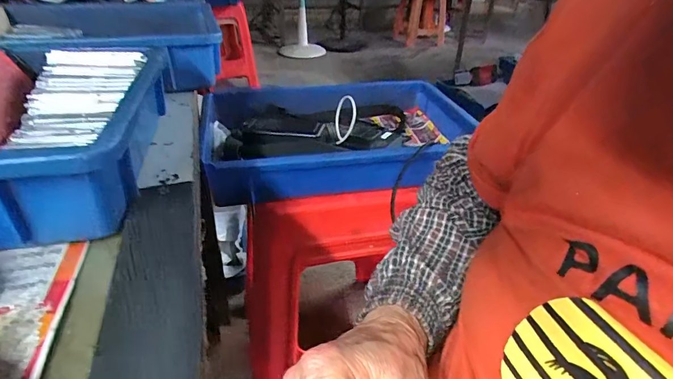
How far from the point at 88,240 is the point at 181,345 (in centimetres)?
12.9

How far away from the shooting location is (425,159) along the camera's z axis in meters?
0.572

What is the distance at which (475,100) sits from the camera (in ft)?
7.177

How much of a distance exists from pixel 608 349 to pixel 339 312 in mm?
1008

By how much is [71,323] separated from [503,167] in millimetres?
278

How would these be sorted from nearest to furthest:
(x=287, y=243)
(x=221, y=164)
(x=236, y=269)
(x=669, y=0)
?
(x=669, y=0)
(x=221, y=164)
(x=287, y=243)
(x=236, y=269)

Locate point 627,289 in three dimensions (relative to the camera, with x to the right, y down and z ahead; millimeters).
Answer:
(114, 39, 158)

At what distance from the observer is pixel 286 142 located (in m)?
0.633

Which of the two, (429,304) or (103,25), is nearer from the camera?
(429,304)

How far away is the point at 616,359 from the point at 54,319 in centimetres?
27.3

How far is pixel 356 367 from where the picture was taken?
194 mm

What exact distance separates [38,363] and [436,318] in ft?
0.732

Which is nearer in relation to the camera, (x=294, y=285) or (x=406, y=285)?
(x=406, y=285)

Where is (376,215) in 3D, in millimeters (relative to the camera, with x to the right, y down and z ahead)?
(60, 39, 608)

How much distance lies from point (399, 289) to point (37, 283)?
227mm

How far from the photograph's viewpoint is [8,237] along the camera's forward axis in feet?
0.861

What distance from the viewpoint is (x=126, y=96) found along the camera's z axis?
402mm

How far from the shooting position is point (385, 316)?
0.242 meters

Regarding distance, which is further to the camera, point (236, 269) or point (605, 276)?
point (236, 269)

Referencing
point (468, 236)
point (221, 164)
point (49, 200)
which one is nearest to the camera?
point (49, 200)

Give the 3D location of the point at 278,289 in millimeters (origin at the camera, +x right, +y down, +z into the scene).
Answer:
(-90, 155, 626)

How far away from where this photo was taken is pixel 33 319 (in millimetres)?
226

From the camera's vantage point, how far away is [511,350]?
18.8 centimetres
